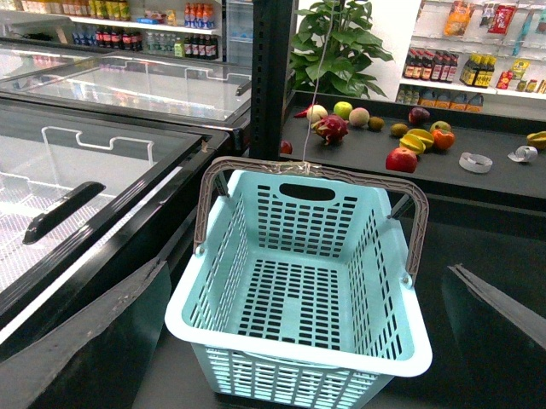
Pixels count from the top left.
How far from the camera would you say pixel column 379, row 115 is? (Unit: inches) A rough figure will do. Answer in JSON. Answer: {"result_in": 63}
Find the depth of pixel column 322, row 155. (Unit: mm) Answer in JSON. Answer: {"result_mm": 1217}
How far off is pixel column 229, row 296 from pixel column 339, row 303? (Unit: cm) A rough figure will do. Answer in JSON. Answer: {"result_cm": 21}
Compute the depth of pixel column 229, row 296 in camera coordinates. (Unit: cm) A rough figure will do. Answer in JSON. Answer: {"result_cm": 58}
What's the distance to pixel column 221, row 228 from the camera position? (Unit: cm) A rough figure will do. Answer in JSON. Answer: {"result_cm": 52}
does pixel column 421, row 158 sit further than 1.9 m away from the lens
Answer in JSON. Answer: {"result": false}
